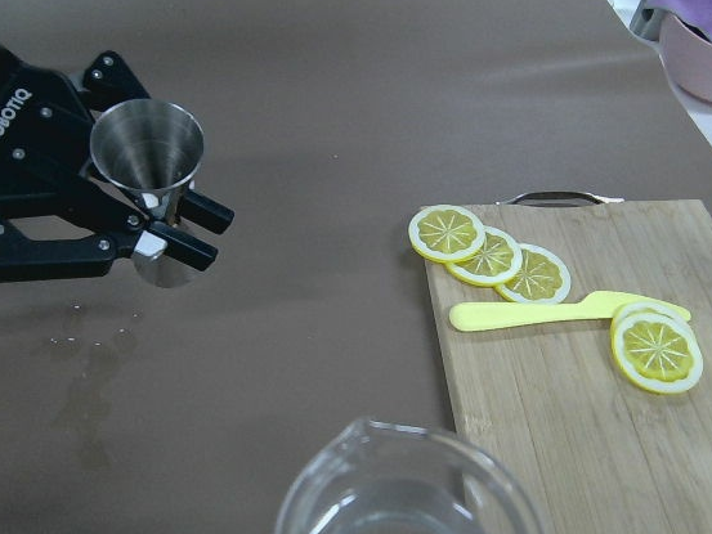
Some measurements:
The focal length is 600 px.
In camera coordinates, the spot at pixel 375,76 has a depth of 61 centimetres.
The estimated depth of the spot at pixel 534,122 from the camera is 58 centimetres.
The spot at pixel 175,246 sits 30 centimetres from the camera.
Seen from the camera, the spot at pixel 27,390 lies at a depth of 38 centimetres.
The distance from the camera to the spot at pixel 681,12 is 73 centimetres.
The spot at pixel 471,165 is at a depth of 54 centimetres.
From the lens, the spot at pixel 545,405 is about 38 centimetres away.
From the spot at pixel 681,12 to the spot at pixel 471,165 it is 41 centimetres.
